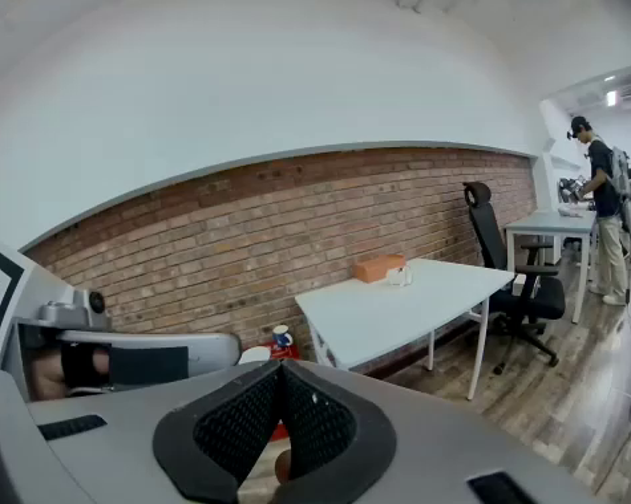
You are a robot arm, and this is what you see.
> Compare the depth of the point at (199, 338) and the cup located at (399, 277). Which is farther?
the cup located at (399, 277)
> The point at (399, 288) is how far from the camera in centimetres?
83.4 cm
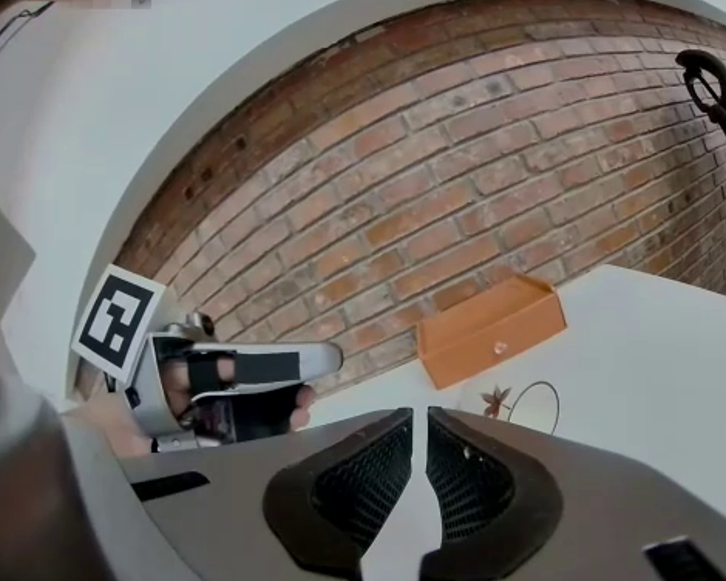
> Compare the depth of the orange box located at (493, 334) and the cup located at (516, 402). Which is farther?
the orange box
> The point at (328, 127) is how far from the camera in centimetres?
43.4 cm
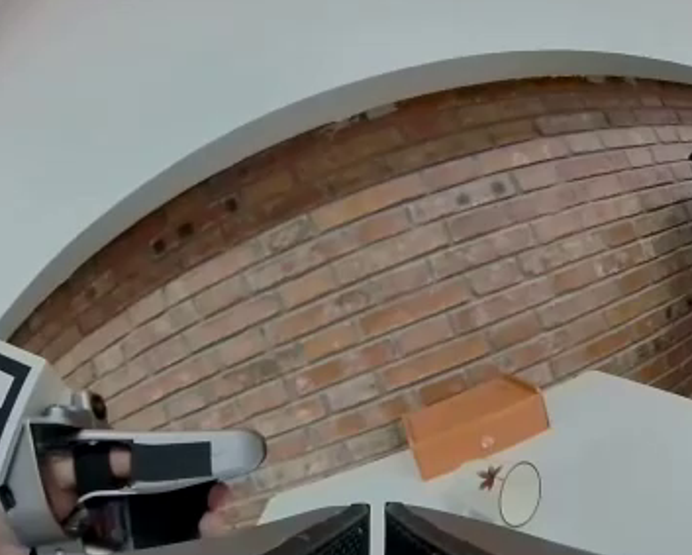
> Compare the depth of the cup located at (514, 493) and the point at (545, 163). Which is farther?
the point at (545, 163)
> The point at (459, 489) is how far from the camera in centimetres?
29.0 cm
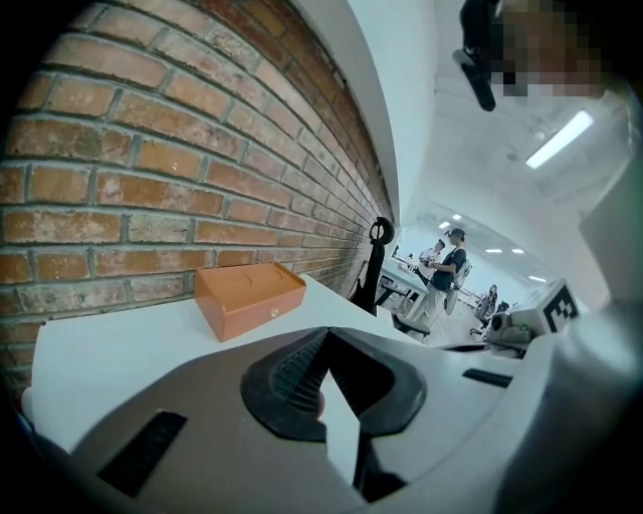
> Compare the depth of the point at (421, 284) and the orange box located at (249, 298). Which is farther?
the point at (421, 284)
> The point at (380, 300) is how far from the camera in centimetres?
135.6 cm
